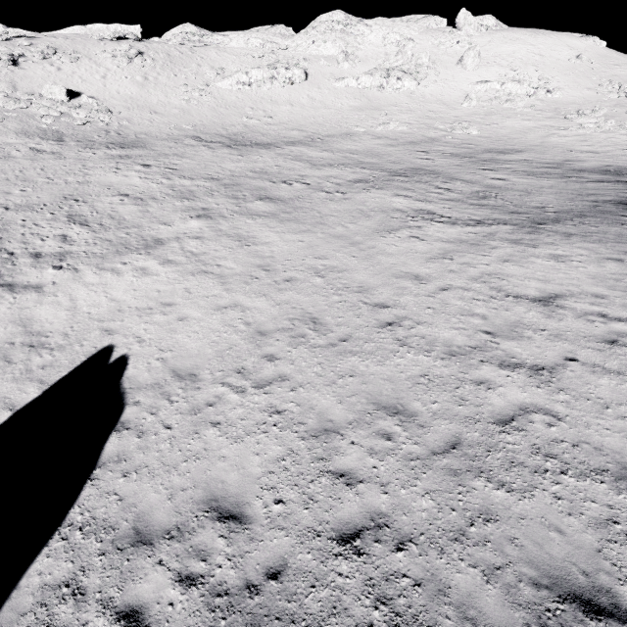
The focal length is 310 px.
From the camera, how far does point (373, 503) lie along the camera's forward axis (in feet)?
19.7

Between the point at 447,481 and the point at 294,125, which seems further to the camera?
the point at 294,125

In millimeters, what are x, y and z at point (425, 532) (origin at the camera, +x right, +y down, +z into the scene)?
(1968, 3841, 5500)

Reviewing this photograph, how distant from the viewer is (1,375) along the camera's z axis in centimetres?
945

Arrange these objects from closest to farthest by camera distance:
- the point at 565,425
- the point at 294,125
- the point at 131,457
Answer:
the point at 565,425
the point at 131,457
the point at 294,125

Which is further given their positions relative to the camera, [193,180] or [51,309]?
[193,180]

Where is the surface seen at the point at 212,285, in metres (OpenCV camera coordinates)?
(-4.08, -1.12, 12.62)

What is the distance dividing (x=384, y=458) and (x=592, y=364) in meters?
5.82

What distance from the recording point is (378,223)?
15852mm

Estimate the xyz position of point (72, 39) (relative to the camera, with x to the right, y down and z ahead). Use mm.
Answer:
(-31982, -36411, 41688)

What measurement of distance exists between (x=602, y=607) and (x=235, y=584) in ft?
18.0

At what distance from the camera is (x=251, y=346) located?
988 cm

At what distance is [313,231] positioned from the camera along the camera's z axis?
51.2 feet

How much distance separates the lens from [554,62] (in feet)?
145

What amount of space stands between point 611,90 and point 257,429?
57976 millimetres

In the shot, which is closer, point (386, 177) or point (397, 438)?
point (397, 438)

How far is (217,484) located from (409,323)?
22.5 feet

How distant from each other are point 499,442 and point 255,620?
18.2ft

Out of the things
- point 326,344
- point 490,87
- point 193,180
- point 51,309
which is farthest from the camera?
point 490,87

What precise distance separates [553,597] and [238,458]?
5.82 m

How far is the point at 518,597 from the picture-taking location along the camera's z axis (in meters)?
4.66

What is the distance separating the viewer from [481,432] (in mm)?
6867

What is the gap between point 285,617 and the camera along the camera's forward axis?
15.9 feet
